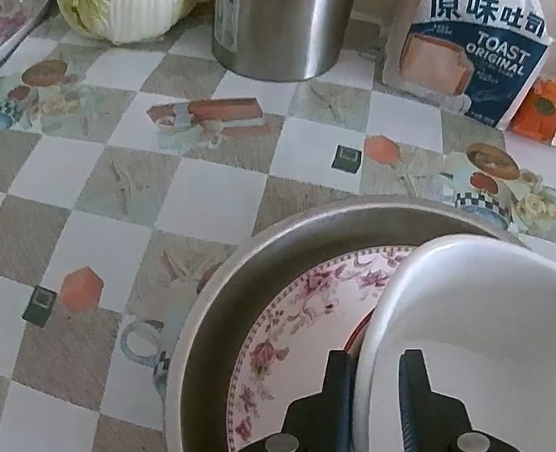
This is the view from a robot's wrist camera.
- The floral plate at (297, 333) — depth? Round it.
- approx. 21 cm
- Estimate the camera's range to the bench at (48, 167). Round it.
- approx. 30 cm
- Which one is deeper in the image, the spot at (327, 118) or the spot at (207, 357)?
- the spot at (327, 118)
- Tell me which of the spot at (420, 387) and the spot at (239, 226) is more distant from the lens.
- the spot at (239, 226)
- distance camera the spot at (256, 423)
Round it.
- approx. 18 cm
